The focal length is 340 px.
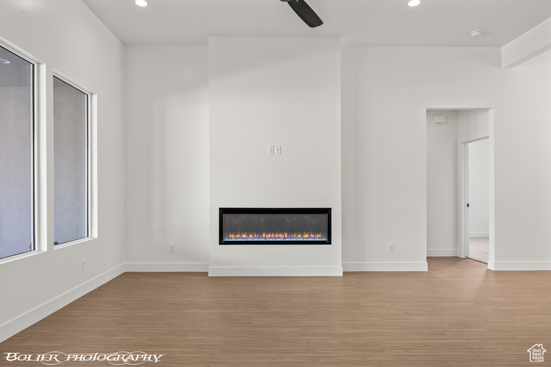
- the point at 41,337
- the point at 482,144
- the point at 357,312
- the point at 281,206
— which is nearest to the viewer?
the point at 41,337

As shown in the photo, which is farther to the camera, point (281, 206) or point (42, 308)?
point (281, 206)

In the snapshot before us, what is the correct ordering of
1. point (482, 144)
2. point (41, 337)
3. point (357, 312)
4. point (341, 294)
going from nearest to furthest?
point (41, 337) → point (357, 312) → point (341, 294) → point (482, 144)

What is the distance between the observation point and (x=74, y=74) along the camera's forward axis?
3.40 meters

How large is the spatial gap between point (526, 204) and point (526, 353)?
10.2ft

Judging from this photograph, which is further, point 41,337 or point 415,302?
point 415,302

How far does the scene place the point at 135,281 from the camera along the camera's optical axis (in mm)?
4066

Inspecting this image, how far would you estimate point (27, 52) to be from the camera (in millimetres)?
2707

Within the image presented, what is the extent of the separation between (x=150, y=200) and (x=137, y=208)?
0.69ft

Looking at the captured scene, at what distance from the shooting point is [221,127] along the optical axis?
4.35 m

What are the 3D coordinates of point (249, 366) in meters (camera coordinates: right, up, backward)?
(-0.16, -1.12, -2.06)

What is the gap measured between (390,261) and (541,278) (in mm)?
1767

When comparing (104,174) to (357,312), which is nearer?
(357,312)

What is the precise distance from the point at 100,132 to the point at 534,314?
476cm

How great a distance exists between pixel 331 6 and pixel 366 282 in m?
3.14

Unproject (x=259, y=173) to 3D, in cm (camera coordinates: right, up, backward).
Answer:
(-20, 13, -436)

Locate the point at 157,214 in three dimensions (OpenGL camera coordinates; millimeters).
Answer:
(-1604, -426, -4617)

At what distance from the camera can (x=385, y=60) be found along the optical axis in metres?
4.68

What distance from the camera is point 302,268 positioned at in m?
4.33

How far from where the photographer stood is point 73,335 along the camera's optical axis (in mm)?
2512

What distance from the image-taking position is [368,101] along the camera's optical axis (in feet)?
15.3

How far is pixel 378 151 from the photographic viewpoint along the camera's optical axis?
15.2 feet

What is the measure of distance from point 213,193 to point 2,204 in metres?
2.20
